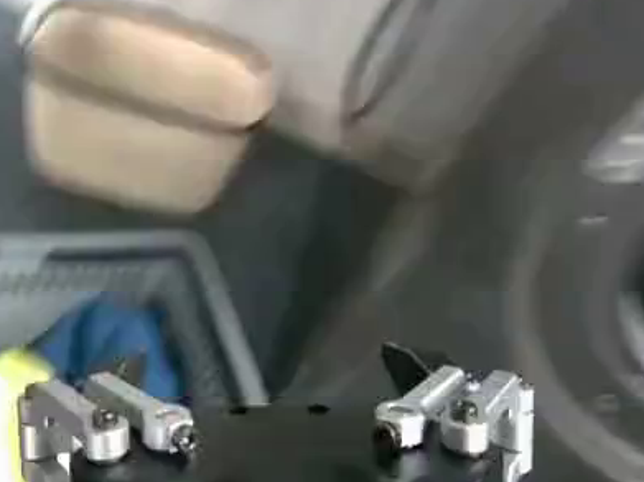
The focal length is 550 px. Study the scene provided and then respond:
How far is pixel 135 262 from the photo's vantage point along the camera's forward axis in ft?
1.798

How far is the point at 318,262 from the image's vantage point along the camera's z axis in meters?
0.969

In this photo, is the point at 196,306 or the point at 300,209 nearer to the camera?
the point at 196,306

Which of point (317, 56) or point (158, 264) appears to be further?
point (317, 56)

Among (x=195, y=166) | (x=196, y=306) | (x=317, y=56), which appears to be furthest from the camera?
(x=317, y=56)

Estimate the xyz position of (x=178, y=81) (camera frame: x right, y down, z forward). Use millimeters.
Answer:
(-262, -291, 961)

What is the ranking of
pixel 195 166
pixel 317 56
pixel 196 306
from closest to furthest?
1. pixel 196 306
2. pixel 195 166
3. pixel 317 56

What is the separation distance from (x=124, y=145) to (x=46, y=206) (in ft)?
0.582

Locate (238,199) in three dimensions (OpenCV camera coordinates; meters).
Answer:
(-0.159, -0.077, 1.002)

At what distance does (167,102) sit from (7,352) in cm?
58.4

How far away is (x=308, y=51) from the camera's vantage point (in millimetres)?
1096

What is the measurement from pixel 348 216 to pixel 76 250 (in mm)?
662

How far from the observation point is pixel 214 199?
35.18 inches

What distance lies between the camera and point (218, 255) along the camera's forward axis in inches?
34.70

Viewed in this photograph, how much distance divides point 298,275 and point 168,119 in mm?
346

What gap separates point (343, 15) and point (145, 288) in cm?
71.3

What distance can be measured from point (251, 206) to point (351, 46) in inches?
14.74

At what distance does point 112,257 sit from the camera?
0.532 meters

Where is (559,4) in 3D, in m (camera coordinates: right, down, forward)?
(0.151, -0.153, 0.371)

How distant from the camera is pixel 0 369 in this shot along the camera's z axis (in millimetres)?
503

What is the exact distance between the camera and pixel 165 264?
22.25 inches

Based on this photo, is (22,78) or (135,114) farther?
(22,78)

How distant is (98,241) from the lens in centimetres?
51.9
